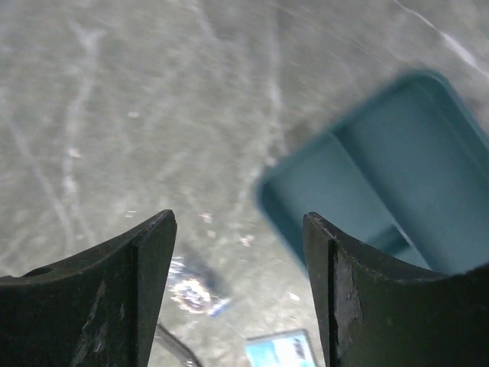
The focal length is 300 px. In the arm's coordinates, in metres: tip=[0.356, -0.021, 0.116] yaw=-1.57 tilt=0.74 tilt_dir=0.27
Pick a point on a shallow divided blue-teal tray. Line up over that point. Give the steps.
Shallow divided blue-teal tray: pixel (396, 173)
Where the gripper would land: (276, 180)
Error right in the picture ≈ 0.091 m
Error up in the picture ≈ 0.010 m
Picture right, in the arm's axes = (cos(yaw), sin(yaw)) = (cos(-1.57), sin(-1.57)) = (0.001, -1.000)
Picture up, in the arm's axes = (-sin(yaw), cos(yaw)) = (1.000, 0.001)
Move = error right × picture right + error up × picture up = 0.091 × (0.001, -1.000) + 0.010 × (1.000, 0.001) = (0.010, -0.091) m
New position = tip + move = (0.356, -0.021) + (0.010, -0.091) = (0.366, -0.112) m
Distance to move = √(0.010² + (-0.091)²) = 0.092 m
Lined up before moving (within 0.02 m)? 0.092 ≥ 0.02, so no
